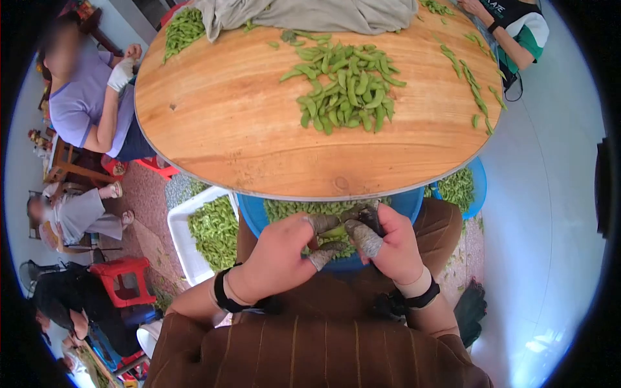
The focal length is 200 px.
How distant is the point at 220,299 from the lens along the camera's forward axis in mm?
218

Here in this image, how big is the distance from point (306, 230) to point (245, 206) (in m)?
0.258

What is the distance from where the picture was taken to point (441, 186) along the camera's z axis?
2.805 feet

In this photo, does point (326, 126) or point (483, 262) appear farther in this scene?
point (483, 262)

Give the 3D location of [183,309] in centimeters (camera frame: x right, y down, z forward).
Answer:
(-19.7, 19.1, 22.6)

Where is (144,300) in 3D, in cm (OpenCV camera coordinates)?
(-131.1, 89.5, 98.4)

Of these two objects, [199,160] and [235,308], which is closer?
[235,308]

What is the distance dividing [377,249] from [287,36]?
414 millimetres

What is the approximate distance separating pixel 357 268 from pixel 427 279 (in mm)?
130

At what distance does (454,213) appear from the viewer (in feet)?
1.302

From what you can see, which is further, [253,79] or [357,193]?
[253,79]

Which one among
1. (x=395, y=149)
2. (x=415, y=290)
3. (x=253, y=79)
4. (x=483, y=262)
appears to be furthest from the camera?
(x=483, y=262)

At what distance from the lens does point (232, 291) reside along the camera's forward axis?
0.692 ft

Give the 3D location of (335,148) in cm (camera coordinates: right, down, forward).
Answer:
(4.0, -5.7, 28.0)

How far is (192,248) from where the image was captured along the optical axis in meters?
0.817

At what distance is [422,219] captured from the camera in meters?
0.427

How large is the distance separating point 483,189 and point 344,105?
115.9 cm

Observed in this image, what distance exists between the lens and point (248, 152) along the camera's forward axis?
0.288 metres

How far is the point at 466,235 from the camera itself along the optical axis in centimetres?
94.6

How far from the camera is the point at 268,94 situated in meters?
0.303

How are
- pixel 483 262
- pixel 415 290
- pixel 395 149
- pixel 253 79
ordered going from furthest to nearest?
pixel 483 262 > pixel 253 79 > pixel 395 149 > pixel 415 290

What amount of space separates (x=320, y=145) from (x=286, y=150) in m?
0.049

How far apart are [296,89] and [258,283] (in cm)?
29.0
